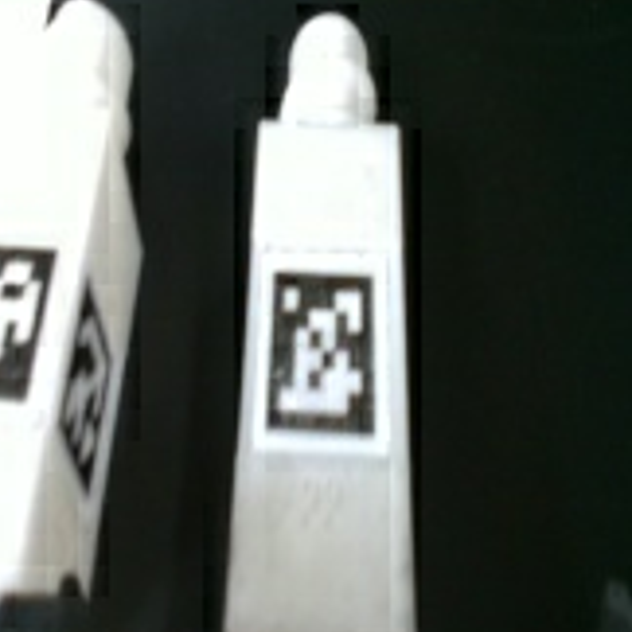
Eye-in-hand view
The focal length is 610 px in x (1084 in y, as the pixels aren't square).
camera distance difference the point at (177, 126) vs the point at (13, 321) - 5 centimeters
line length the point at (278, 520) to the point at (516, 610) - 6 centimeters
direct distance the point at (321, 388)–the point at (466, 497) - 4 centimeters
